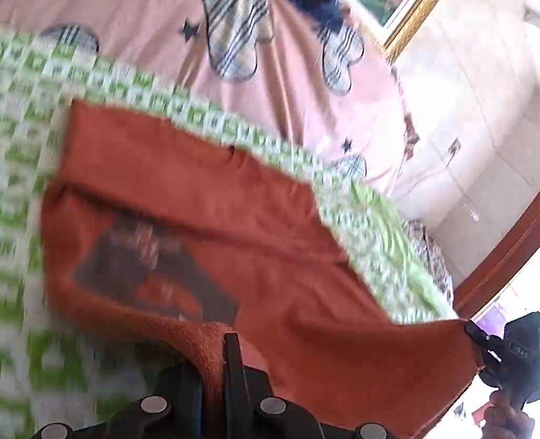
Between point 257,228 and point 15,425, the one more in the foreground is point 15,425.
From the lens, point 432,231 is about 2.00 m away.
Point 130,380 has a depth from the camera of 0.19 m.
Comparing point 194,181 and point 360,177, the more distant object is point 360,177.
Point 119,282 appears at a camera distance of 0.23 m.
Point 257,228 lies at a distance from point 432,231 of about 1.90 m.
